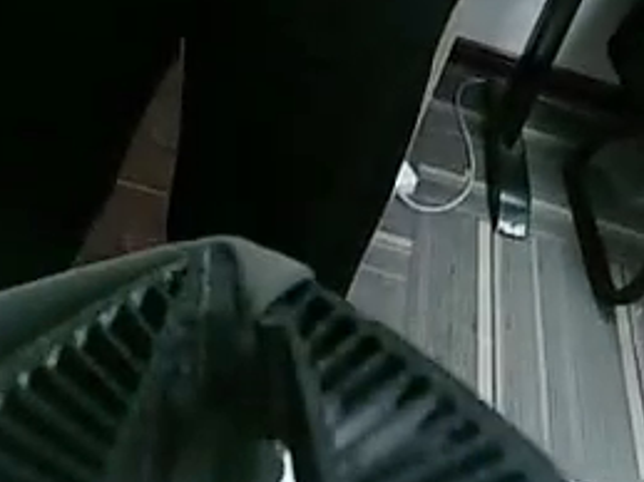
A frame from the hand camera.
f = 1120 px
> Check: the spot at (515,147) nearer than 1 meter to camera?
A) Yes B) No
B
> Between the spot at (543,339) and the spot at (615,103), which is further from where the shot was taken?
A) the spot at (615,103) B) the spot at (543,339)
A
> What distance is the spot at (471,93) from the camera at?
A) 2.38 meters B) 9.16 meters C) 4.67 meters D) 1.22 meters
A
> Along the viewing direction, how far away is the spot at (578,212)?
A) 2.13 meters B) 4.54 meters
A
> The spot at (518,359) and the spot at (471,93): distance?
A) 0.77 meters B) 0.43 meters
A
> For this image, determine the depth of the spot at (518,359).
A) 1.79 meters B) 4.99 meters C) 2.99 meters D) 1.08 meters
A
